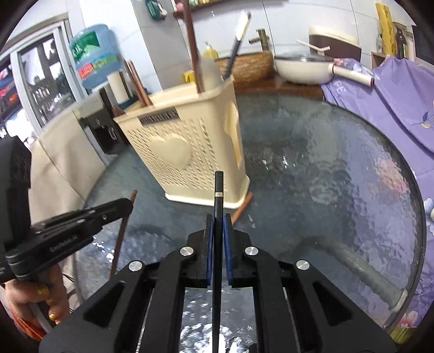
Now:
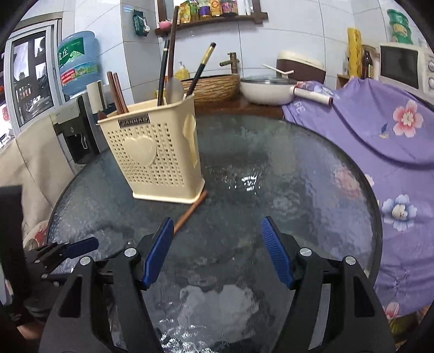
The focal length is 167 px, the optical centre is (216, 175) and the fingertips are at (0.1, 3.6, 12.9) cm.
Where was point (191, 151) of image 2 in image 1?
[235, 149]
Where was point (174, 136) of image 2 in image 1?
[212, 134]
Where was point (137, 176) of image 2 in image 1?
[170, 178]
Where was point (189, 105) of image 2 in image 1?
[229, 92]
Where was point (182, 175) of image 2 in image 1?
[224, 178]
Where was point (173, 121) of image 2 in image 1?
[210, 116]
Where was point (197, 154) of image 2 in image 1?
[240, 150]
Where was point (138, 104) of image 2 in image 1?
[165, 94]
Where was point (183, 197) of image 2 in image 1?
[226, 201]
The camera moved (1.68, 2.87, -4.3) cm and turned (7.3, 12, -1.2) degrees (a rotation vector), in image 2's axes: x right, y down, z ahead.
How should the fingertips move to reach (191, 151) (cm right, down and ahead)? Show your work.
Same point in image 1: (235, 149)
Lens distortion: small
Corrected for the turn = (235, 149) rotated by (-7.3, -12, 1.2) degrees = (200, 171)
Shift in y = 171 - 151 = 20 px
Pixels from centre = 171 - 175 = -4 px
Depth = (focal length * move down - pixels from centre * move ahead) / shift = (167 * 2.87 - (-4) * (-4.3)) / 20 = (479.29 - 17.2) / 20 = 462.09 / 20 = 23.1 cm
Right of the camera = (x - centre x) * depth / focal length = (191 - 216) * 23.1 / 167 = -3.5 cm
Down from the camera = (y - centre y) * depth / focal length = (151 - 175) * 23.1 / 167 = -3.3 cm
From the fingertips = (right, down, depth) - fingertips = (-3.5, -3.3, 23.1) - (0.1, 3.6, 12.9) = (-3.6, -6.9, 10.2) cm
Between the fingers? no
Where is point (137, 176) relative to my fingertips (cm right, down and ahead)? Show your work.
Same point in image 1: (170, 178)
Lens distortion: small
Corrected for the turn = (170, 178) rotated by (-7.3, -12, 1.2) degrees = (128, 199)
Shift in y = 199 - 176 = 23 px
Pixels from centre = 199 - 175 = 24 px
Depth = (focal length * move down - pixels from centre * move ahead) / shift = (167 * 2.87 - 24 * (-4.3)) / 23 = (479.29 - (-103.2)) / 23 = 582.49 / 23 = 25.3 cm
Right of the camera: about -13.0 cm
Down from the camera: about 0.3 cm
From the fingertips = (right, down, depth) - fingertips = (-13.0, 0.3, 25.3) - (0.1, 3.6, 12.9) = (-13.1, -3.3, 12.4) cm
Between the fingers? no
